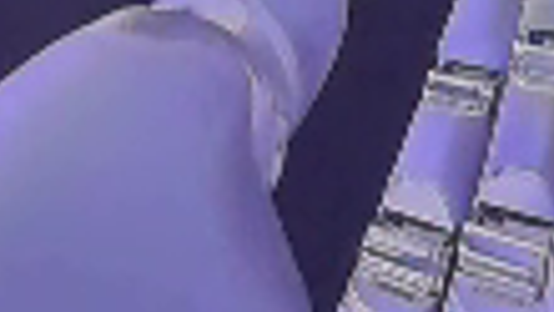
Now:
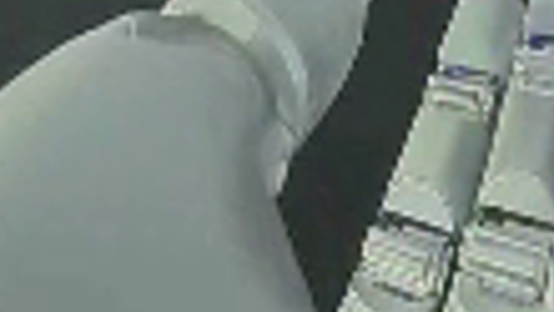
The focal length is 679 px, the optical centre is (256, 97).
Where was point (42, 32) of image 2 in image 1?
[60, 10]
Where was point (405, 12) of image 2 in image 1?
out of view
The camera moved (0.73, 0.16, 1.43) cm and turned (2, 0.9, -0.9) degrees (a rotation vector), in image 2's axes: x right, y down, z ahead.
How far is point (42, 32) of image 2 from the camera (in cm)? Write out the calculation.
In image 1: (60, 10)
Lens distortion: too large to triangulate
Depth ≈ 86.4 cm
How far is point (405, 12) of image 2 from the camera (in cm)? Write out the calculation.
In image 1: out of view, so can't triangulate
Depth ≈ 68.1 cm
